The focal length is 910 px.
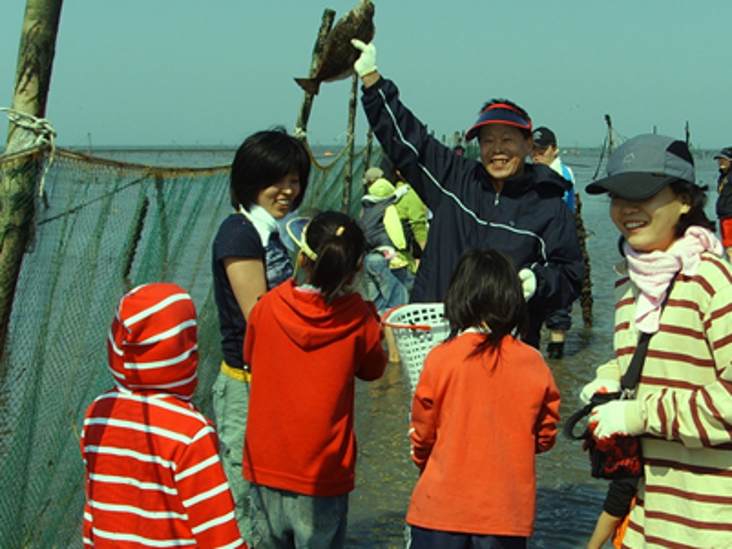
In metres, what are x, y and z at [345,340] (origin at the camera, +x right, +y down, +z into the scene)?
(-0.07, 0.24, 3.35)

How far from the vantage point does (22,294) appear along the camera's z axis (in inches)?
122

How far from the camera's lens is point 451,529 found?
9.87 feet

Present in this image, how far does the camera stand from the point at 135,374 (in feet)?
8.35

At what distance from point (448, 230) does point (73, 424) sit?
1722mm

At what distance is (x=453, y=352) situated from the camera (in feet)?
10.1

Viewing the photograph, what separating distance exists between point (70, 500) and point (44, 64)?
189 cm

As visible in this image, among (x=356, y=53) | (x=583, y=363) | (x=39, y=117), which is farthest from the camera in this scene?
(x=583, y=363)

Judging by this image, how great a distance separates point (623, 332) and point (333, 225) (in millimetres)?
1162

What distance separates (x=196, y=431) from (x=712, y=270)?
145cm

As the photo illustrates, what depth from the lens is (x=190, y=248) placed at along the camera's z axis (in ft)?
16.6

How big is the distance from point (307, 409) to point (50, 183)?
1.16 meters

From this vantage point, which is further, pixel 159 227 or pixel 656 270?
pixel 159 227

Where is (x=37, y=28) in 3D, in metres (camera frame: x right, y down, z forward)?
(-0.95, -0.72, 2.73)

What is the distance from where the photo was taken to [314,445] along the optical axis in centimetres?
330

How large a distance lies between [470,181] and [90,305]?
5.46 ft

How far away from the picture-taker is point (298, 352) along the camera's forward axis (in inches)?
131

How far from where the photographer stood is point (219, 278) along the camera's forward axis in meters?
3.75

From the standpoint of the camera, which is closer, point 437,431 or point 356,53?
point 437,431

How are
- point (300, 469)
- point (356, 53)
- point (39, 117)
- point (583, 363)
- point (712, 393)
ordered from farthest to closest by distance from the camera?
point (583, 363), point (356, 53), point (300, 469), point (39, 117), point (712, 393)

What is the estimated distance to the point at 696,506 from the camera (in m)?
2.30

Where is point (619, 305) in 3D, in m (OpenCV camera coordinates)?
(0.72, 0.09, 2.55)

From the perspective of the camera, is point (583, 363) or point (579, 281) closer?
point (579, 281)
